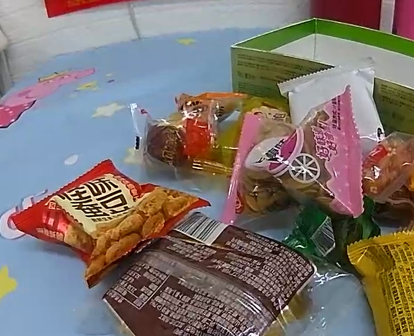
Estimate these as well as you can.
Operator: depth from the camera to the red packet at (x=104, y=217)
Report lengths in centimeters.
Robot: Its depth is about 19.5 cm.
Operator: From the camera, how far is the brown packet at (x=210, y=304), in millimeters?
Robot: That's 142 mm.
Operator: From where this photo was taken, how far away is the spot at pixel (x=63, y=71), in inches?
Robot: It's 23.7 in away.
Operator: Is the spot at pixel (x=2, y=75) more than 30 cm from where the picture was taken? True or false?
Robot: true
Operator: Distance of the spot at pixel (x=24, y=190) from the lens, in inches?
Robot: 11.3 in or so.
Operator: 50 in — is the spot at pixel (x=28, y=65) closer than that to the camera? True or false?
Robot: true
